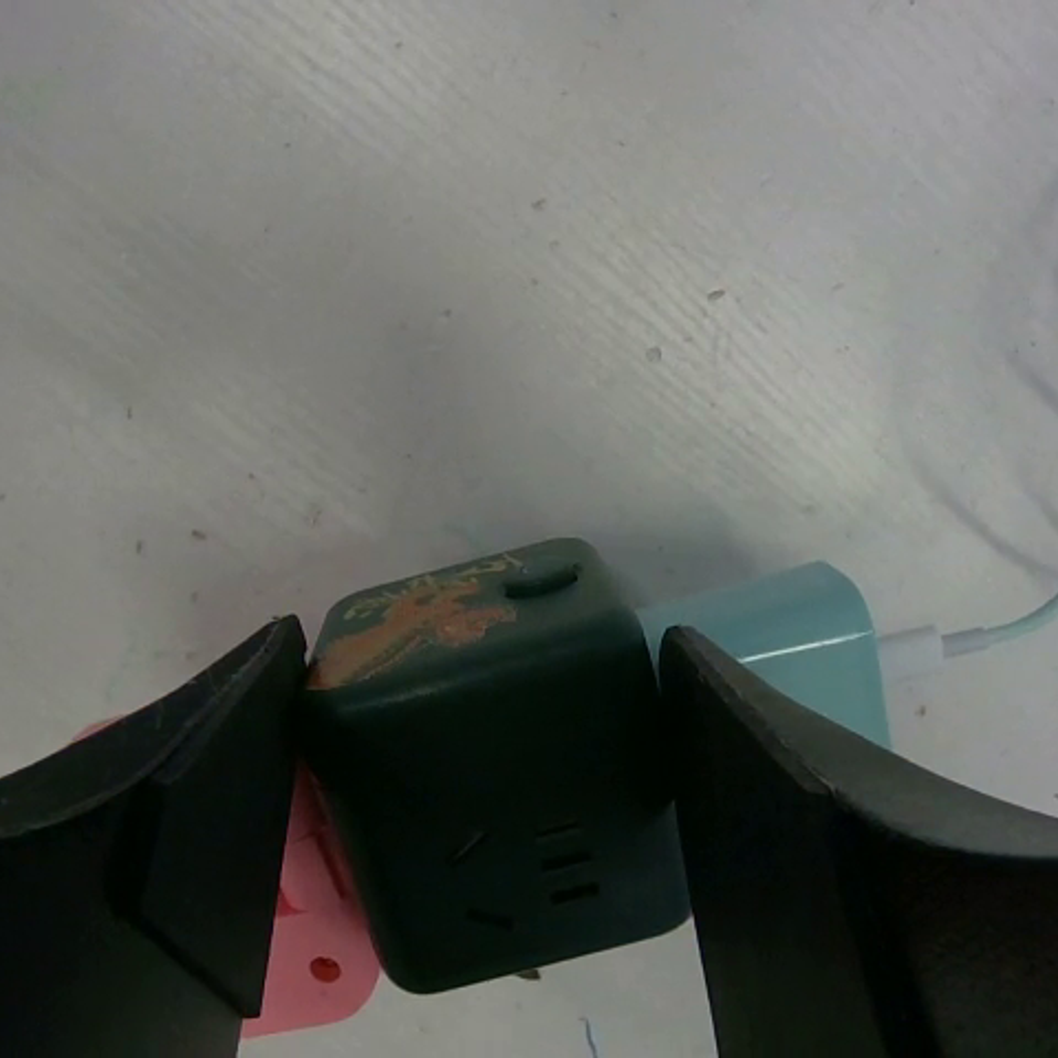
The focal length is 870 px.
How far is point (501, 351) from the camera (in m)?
0.198
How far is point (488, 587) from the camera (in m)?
0.156
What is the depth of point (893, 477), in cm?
20.2
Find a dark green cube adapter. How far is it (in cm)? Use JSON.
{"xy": [483, 743], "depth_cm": 13.0}
